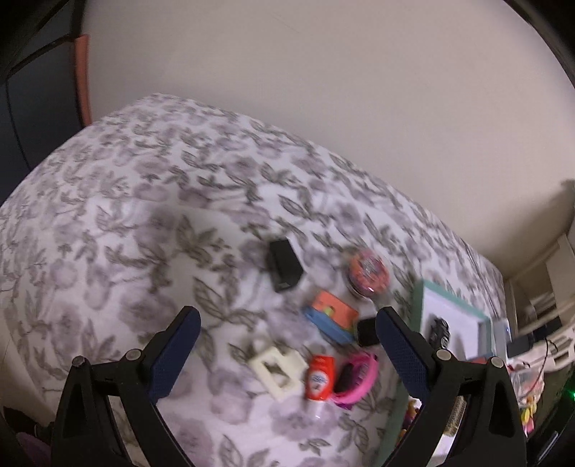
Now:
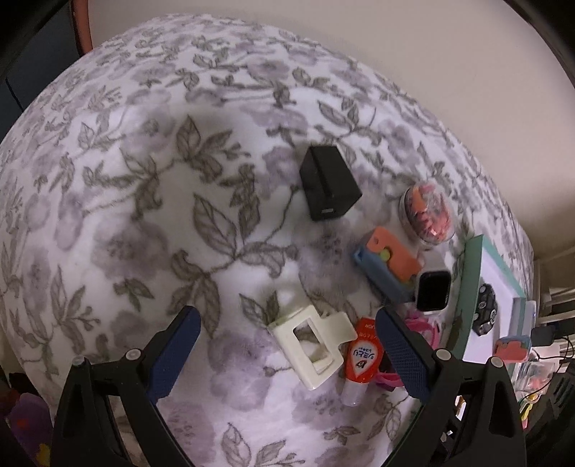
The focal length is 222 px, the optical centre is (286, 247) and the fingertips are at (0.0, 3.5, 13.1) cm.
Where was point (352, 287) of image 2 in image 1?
[307, 336]
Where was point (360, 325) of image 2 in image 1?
[314, 360]
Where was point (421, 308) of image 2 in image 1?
[363, 345]
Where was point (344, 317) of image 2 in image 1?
[298, 355]
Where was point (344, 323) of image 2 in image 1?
[298, 358]
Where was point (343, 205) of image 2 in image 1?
[293, 281]
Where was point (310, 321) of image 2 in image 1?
[274, 358]
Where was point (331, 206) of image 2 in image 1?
[287, 283]
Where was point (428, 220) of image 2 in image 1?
[365, 281]
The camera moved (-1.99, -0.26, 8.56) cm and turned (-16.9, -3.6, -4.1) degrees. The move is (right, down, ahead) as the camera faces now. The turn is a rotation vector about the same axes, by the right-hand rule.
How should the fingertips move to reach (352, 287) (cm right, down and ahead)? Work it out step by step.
Match in image 1: (307, 336)
Lens distortion: too large to triangulate
Estimated depth ~ 17.7 cm
Right of the camera ~ 5.5 cm
Down from the camera ~ 3.4 cm
From the fingertips = (right, down, depth) - fingertips = (5.5, 3.4, 17.7) - (0.0, 3.5, 13.1) = (5.5, -0.1, 4.6) cm
Between the fingers? no
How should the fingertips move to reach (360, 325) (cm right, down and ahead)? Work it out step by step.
Match in image 1: (314, 360)
Lens distortion: too large to triangulate
Estimated depth ~ 15.8 cm
Right of the camera ~ 5.8 cm
Down from the camera ~ 6.1 cm
From the fingertips = (right, down, depth) - fingertips = (5.8, 6.1, 15.8) - (0.0, 3.5, 13.1) = (5.8, 2.6, 2.7) cm
Between the fingers? no
